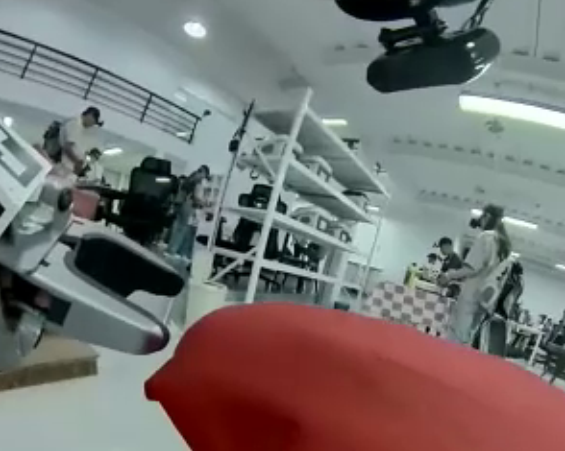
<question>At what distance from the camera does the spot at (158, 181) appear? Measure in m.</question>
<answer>3.324 m</answer>
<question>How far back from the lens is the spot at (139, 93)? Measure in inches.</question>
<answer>275.1 in</answer>
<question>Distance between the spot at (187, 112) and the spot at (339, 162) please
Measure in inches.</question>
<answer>244.5 in</answer>
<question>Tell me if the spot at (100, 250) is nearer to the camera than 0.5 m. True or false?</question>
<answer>true</answer>
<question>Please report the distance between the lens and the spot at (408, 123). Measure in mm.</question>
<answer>3812 mm</answer>
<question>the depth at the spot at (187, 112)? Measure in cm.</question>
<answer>796.5 cm</answer>
